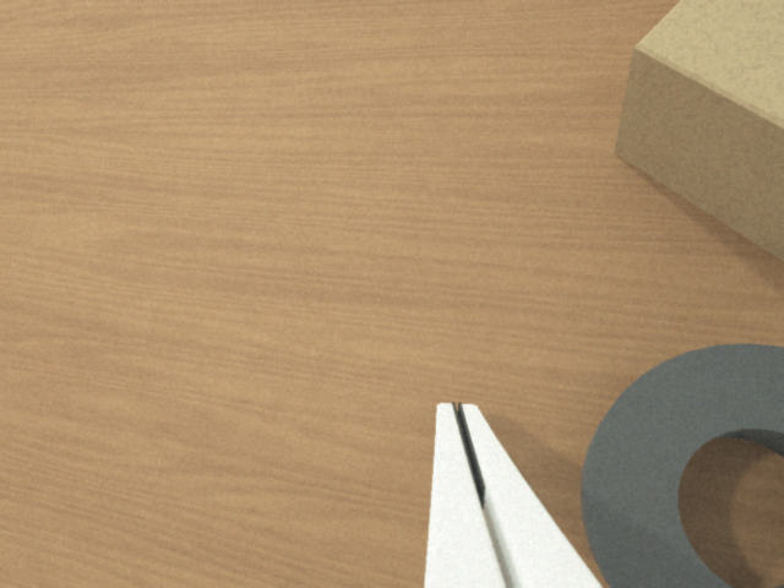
**Question:** the 3d offset from hand to the spot at pixel <178, 413> in hand frame
(Unit: cm)
**Answer:** left by 8.1cm; down by 1.3cm; forward by 2.7cm

**Question:** Tell me whether the roll of tape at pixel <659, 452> is left or right of the end effector.
**Answer:** right

**Question:** How should I move — left/right, up/down — so the gripper aims at the spot at pixel <561, 339> (cm)?
**Answer:** right by 2.9cm; up by 1.5cm

**Question:** how far do the fingers have to go forward to get to the spot at pixel <265, 404>
(Unit: cm)
**Answer:** approximately 2.2cm

